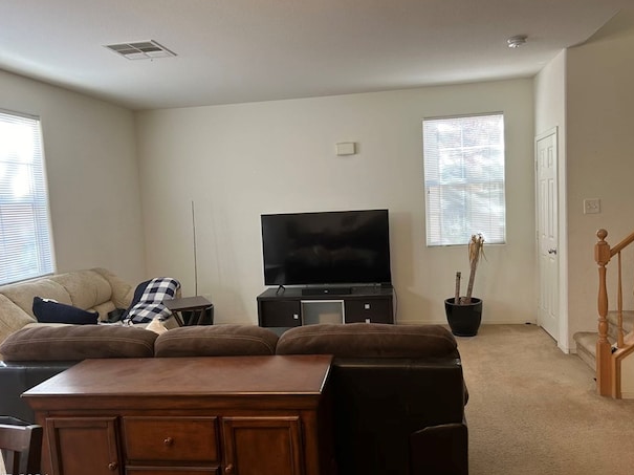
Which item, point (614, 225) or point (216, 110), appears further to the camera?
point (216, 110)

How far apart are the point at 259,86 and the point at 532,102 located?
2.81 m

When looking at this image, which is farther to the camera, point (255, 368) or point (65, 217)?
point (65, 217)

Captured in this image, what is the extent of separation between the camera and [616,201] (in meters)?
4.16

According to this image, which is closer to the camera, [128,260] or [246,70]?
[246,70]

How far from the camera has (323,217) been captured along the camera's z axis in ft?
17.7

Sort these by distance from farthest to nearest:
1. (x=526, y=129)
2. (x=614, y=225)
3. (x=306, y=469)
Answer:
(x=526, y=129) → (x=614, y=225) → (x=306, y=469)

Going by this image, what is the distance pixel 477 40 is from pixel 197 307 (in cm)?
314

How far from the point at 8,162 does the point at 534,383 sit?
4459mm

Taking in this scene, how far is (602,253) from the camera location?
133 inches

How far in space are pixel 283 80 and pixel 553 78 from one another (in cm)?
243

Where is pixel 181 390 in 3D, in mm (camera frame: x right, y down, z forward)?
(-462, 523, 1709)

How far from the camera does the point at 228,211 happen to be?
5.88 meters

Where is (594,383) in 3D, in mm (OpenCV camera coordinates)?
(2035, 1068, 3658)

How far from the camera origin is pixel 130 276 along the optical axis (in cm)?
576

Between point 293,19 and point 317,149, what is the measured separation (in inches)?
99.9

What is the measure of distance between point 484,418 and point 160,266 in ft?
13.9

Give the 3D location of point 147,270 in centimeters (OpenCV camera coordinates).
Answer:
(-207, 40, 613)

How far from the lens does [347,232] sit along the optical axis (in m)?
5.36

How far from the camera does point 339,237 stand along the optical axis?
5.37m

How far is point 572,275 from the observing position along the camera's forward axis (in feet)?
13.9

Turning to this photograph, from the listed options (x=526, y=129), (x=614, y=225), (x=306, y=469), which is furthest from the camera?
(x=526, y=129)

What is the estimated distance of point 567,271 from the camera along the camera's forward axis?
167 inches
